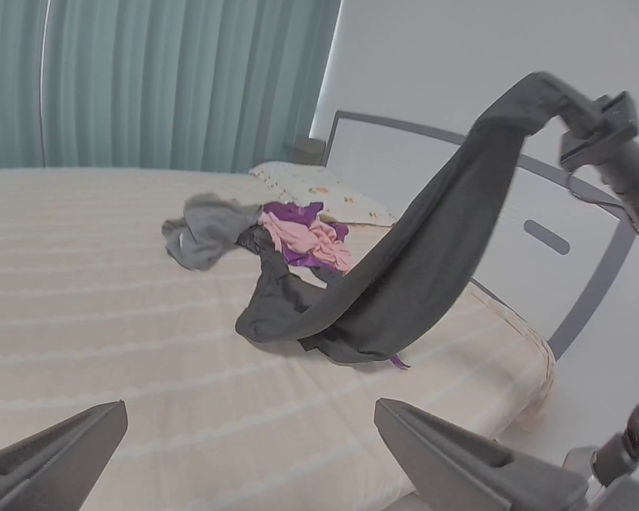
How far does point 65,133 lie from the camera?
103.6 centimetres

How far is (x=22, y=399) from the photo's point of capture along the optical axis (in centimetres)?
16.4

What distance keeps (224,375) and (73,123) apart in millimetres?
1699

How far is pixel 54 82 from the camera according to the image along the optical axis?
873mm

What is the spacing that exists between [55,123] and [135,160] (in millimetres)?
540

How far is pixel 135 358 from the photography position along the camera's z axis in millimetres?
291

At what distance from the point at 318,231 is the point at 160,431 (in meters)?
0.567

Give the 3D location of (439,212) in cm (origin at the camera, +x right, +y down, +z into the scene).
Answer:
(12.6, -4.5, 28.1)

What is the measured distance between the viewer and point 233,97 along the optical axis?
4.831ft

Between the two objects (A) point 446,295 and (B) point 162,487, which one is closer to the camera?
(B) point 162,487

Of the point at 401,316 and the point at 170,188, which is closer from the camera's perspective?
the point at 401,316

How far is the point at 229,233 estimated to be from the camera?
59.4cm

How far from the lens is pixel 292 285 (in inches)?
21.45

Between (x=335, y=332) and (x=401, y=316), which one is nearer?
(x=401, y=316)

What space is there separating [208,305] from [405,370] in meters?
0.363

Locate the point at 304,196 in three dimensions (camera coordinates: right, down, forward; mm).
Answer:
(-51, -223, 1020)

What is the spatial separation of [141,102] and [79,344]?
1.531m

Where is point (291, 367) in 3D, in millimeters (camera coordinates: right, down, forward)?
(-37, 167, 382)

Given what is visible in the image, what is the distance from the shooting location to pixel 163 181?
3.265 ft

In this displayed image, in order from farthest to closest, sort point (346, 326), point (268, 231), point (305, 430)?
point (268, 231), point (346, 326), point (305, 430)

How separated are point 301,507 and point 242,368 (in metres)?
0.195

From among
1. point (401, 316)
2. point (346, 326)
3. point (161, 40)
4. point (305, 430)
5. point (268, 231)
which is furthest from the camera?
point (161, 40)

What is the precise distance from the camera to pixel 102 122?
113.4 centimetres
